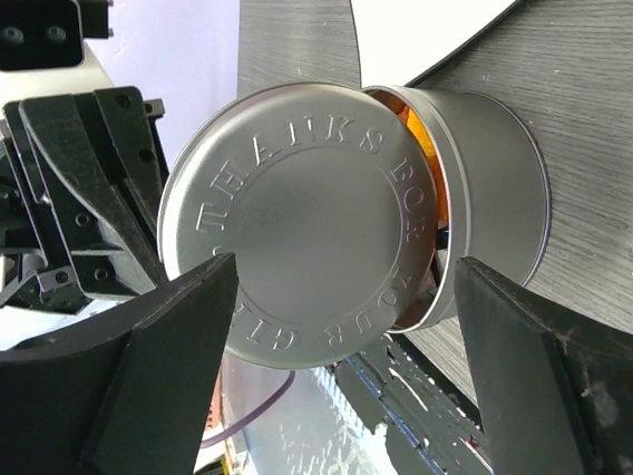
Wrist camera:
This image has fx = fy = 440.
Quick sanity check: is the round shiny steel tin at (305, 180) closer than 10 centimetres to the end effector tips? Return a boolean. True
